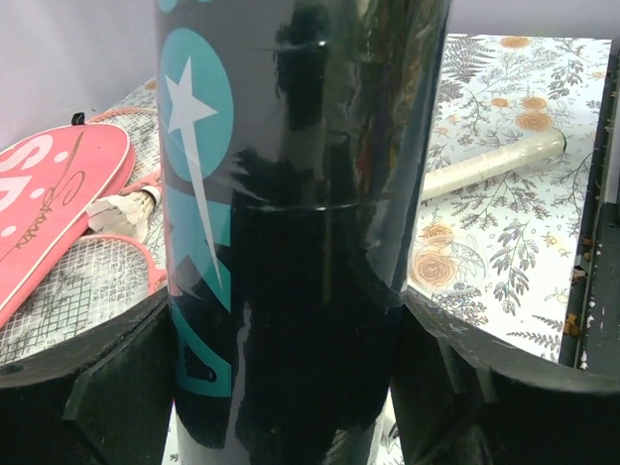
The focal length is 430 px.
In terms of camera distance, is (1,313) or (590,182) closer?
(1,313)

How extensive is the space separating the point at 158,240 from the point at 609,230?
1.450ft

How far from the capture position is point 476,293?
361 millimetres

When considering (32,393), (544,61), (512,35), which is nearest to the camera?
(32,393)

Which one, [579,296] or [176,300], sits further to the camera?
[579,296]

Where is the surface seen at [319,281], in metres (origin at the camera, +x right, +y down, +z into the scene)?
(0.002, 0.010, 0.087)

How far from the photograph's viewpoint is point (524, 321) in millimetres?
338

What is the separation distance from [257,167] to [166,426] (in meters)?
0.09

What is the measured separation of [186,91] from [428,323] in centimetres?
7.6

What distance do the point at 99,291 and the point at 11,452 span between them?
40.5 centimetres

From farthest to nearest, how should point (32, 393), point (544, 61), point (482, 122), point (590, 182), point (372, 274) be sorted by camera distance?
point (544, 61)
point (482, 122)
point (590, 182)
point (372, 274)
point (32, 393)

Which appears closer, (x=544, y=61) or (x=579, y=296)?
(x=579, y=296)

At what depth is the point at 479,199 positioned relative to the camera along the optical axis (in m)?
0.44

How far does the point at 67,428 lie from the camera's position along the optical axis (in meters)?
0.07

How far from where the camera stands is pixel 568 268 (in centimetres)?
36.6

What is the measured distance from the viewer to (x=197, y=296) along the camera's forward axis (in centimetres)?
9.5

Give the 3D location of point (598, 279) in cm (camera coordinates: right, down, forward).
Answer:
(23.6, 3.8, 35.3)

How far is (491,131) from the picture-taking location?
0.51m

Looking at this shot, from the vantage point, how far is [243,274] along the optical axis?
0.284ft

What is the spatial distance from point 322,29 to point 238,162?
0.03m

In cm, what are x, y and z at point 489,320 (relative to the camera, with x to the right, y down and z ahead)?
(14.3, 7.1, 34.3)

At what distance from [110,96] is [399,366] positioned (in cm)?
77.9

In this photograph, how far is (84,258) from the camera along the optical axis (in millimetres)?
456
